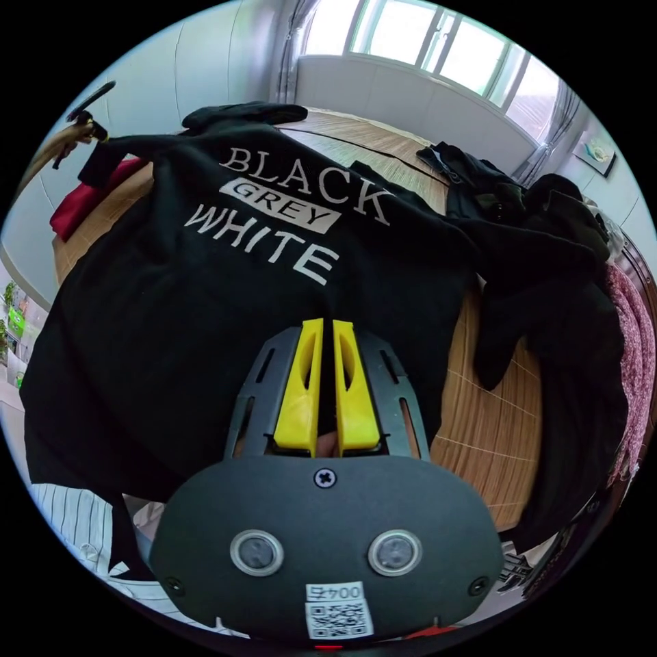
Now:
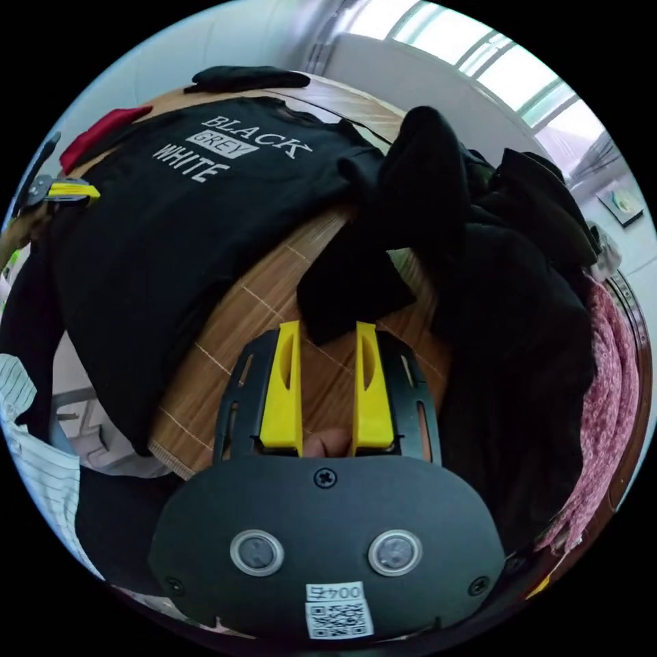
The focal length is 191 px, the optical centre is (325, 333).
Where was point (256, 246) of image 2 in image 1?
[448, 333]
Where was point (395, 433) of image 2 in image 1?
on the gripper
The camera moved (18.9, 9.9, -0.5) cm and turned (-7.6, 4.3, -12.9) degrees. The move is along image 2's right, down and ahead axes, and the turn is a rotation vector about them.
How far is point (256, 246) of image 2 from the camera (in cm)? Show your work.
Same point in image 1: (448, 333)
Lens distortion: too large to triangulate
Estimated depth: about 19.0 cm
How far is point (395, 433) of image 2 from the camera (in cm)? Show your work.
Same point in image 1: it moves with the camera, so can't triangulate
Estimated depth: about 6.1 cm
